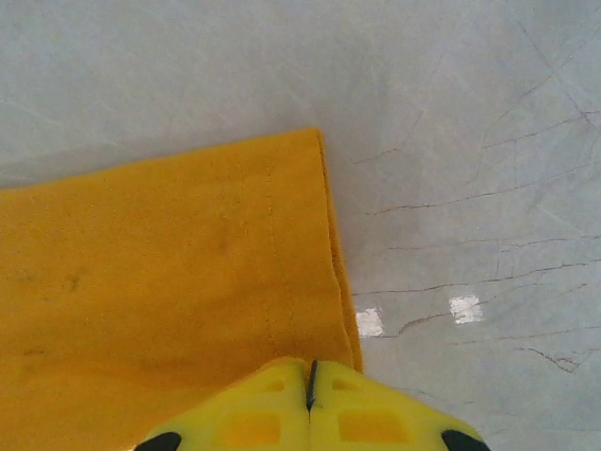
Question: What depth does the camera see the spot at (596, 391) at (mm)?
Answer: around 136 mm

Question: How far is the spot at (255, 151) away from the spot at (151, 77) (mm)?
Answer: around 35 mm

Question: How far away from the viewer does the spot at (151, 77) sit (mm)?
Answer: around 114 mm

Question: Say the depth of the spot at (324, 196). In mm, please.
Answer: around 115 mm

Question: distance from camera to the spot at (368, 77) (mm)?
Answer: around 110 mm

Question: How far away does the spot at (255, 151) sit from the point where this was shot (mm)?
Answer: around 116 mm

